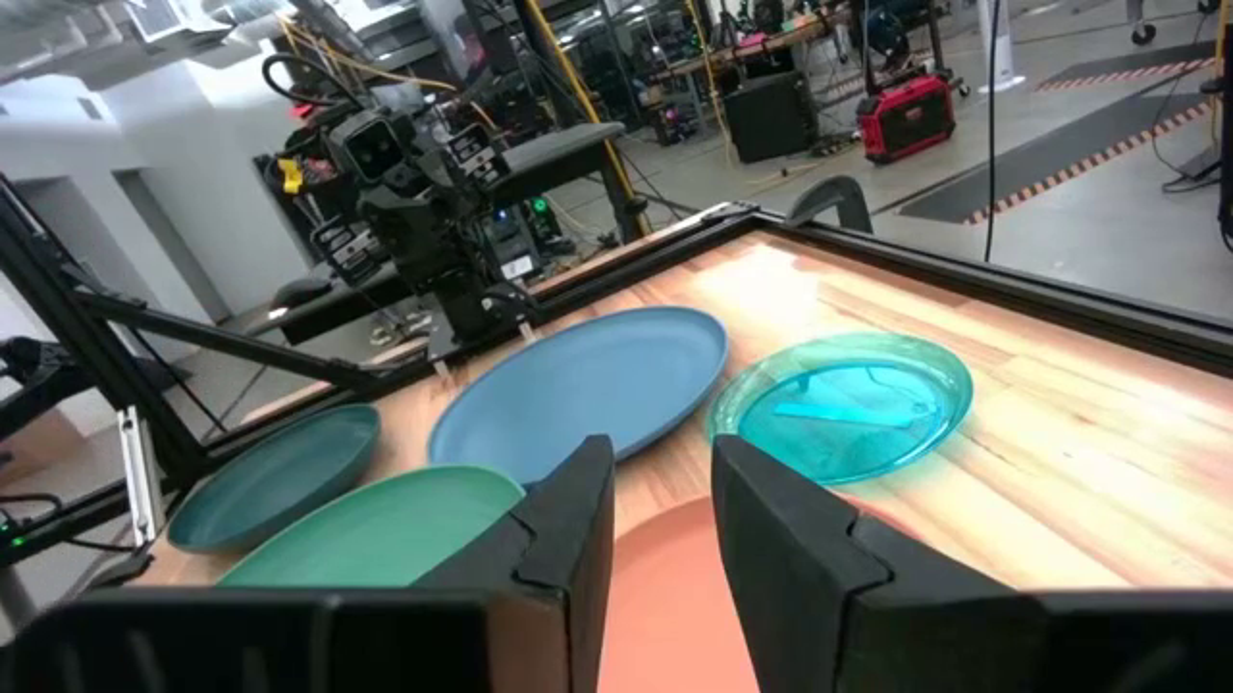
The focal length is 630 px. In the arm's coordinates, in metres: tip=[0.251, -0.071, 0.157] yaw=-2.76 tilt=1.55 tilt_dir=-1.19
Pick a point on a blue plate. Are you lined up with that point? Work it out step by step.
Blue plate: at (613, 378)
Spot straight below the gripper: below the image
Error right in the image: about -0.062 m
Error up in the image: about 0.396 m
Image right, in the arm's axes = (cos(yaw), sin(yaw)) = (cos(-2.76), sin(-2.76)) = (-0.928, -0.372)
Image up, in the arm's axes = (-sin(yaw), cos(yaw)) = (0.372, -0.928)
Move = error right * image right + error up * image up = -0.062 * (-0.928, -0.372) + 0.396 * (0.372, -0.928) = (0.205, -0.344) m
Goal = tip + move = (0.251, -0.071) + (0.205, -0.344) = (0.456, -0.415) m
Length of the move = sqrt(0.205^2 + (-0.344)^2) = 0.400 m
Lined up (within 0.02 m)? 0.400 >= 0.02, so no
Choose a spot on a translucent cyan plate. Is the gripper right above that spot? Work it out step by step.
Translucent cyan plate: at (850, 403)
Spot straight below the gripper: below the image
Error right in the image: about 0.093 m
Error up in the image: about 0.258 m
Image right, in the arm's axes = (cos(yaw), sin(yaw)) = (cos(-2.76), sin(-2.76)) = (-0.928, -0.372)
Image up, in the arm's axes = (-sin(yaw), cos(yaw)) = (0.372, -0.928)
Move = error right * image right + error up * image up = 0.093 * (-0.928, -0.372) + 0.258 * (0.372, -0.928) = (0.010, -0.274) m
Goal = tip + move = (0.251, -0.071) + (0.010, -0.274) = (0.261, -0.345) m
Length of the move = sqrt(0.010^2 + (-0.274)^2) = 0.274 m
Lined up (within 0.02 m)? 0.274 >= 0.02, so no
